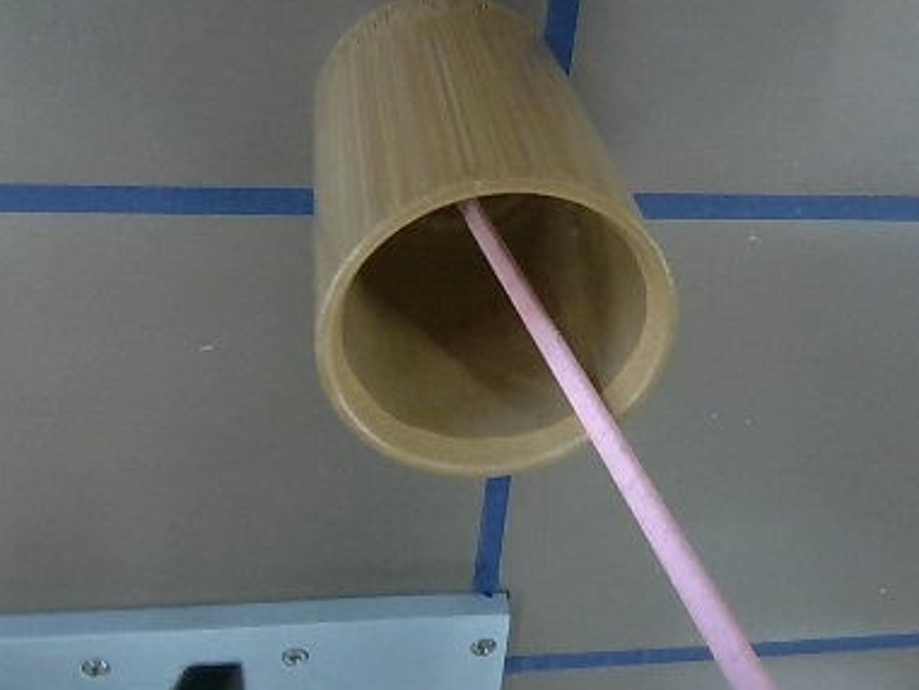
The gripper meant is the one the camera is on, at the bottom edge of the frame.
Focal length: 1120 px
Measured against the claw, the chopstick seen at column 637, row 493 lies right.
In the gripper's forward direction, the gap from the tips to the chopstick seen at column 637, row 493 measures 8.7 cm.
